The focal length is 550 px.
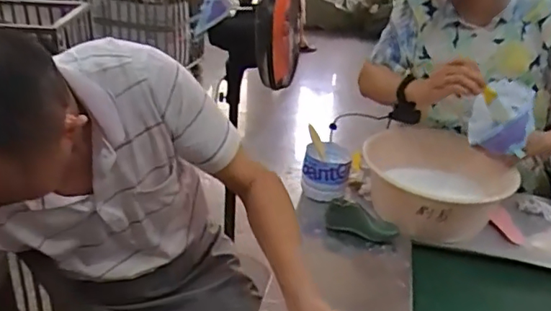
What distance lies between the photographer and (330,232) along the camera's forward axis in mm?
1102

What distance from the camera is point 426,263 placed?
1101mm

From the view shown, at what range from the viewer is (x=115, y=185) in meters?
0.844

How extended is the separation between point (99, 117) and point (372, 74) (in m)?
0.735

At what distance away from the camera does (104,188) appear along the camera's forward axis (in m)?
0.839

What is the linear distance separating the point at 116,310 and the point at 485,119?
791 mm

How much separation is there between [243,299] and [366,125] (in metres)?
0.572

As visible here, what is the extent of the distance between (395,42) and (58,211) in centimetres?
83.4

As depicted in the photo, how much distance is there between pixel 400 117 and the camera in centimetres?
123.2

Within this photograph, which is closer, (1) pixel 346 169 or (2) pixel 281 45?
(1) pixel 346 169

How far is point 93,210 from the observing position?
85.3 cm

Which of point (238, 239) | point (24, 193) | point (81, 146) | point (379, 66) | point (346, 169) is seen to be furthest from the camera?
point (238, 239)

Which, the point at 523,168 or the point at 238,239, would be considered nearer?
the point at 523,168

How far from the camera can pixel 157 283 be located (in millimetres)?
976

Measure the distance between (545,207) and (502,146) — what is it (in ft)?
0.744

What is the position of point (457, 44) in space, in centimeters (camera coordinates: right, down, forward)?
(40.4, -24.7, 121.8)

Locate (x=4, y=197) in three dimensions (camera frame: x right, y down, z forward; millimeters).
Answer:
(-316, 49, 634)

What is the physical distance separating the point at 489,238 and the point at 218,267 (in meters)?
0.560

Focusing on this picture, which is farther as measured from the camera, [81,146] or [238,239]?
[238,239]

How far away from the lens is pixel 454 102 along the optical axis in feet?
4.155

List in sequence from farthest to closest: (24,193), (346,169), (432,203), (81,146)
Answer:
(346,169) > (432,203) > (81,146) > (24,193)

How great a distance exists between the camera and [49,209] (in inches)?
32.36

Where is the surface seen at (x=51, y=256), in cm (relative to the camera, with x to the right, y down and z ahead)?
(-36.3, 16.3, 88.1)
